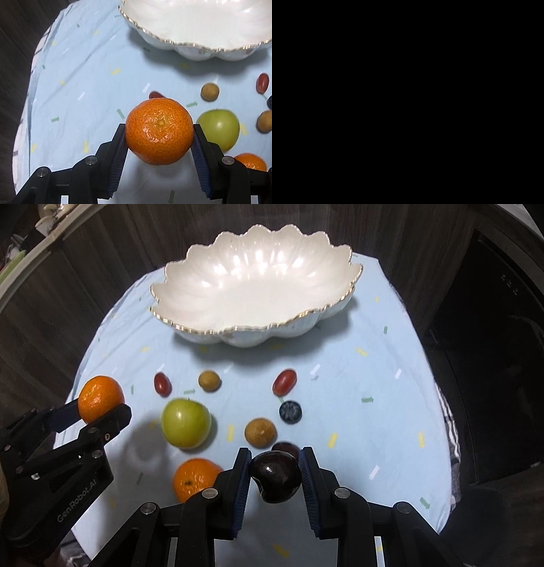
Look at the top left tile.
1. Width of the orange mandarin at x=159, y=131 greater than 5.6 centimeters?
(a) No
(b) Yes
(a)
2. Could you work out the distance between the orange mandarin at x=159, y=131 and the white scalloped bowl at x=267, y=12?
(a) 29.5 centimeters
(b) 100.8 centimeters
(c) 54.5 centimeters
(a)
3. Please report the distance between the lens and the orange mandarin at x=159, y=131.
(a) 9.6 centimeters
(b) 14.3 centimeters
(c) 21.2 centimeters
(a)
